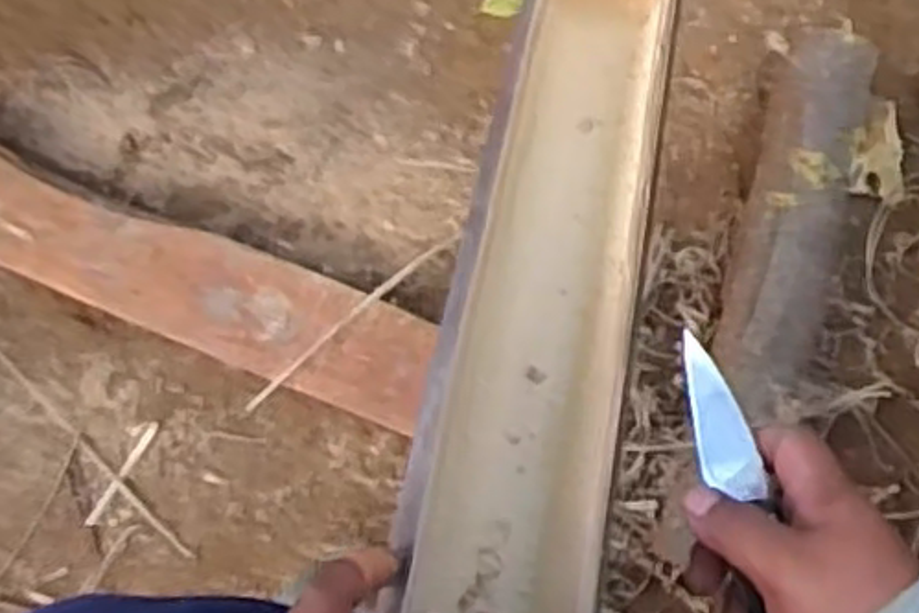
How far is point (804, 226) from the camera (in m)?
0.803
